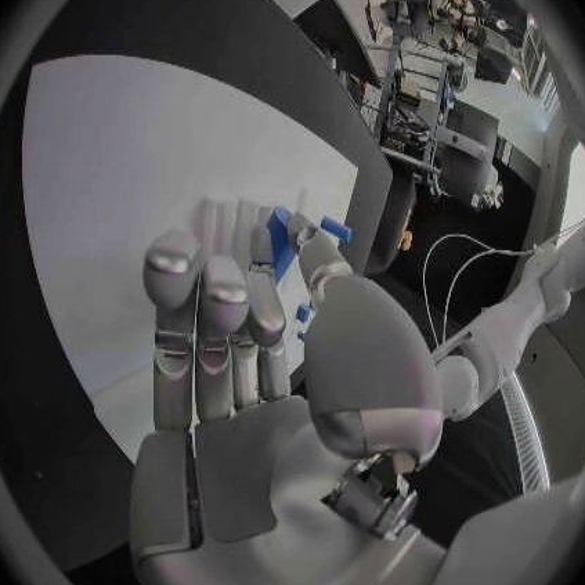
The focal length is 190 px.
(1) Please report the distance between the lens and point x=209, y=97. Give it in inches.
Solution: 3.2
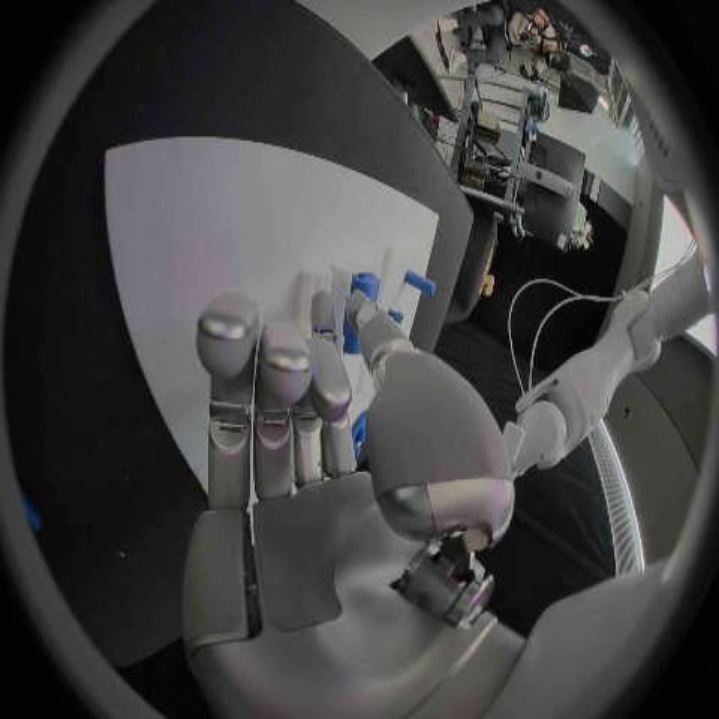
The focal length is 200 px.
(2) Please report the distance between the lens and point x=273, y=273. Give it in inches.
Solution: 4.7
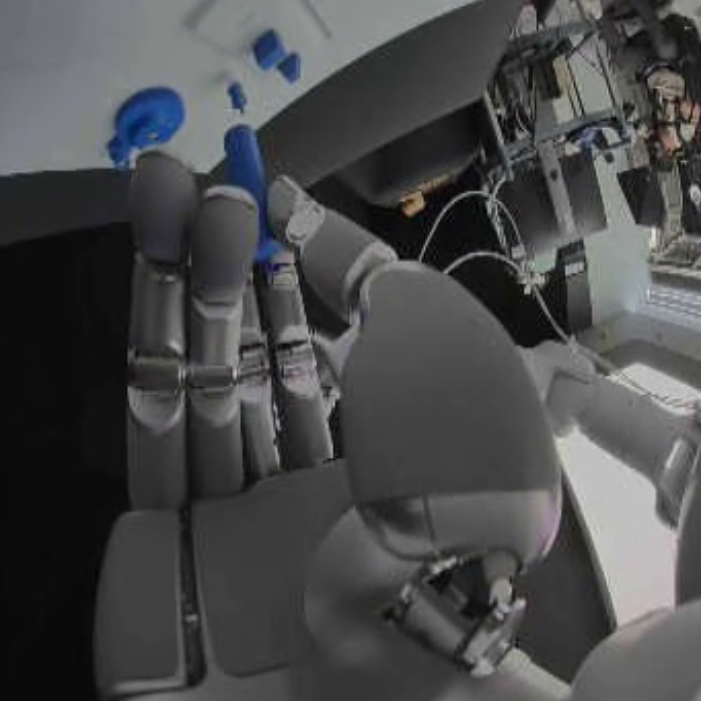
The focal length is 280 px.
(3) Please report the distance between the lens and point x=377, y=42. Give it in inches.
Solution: 8.3
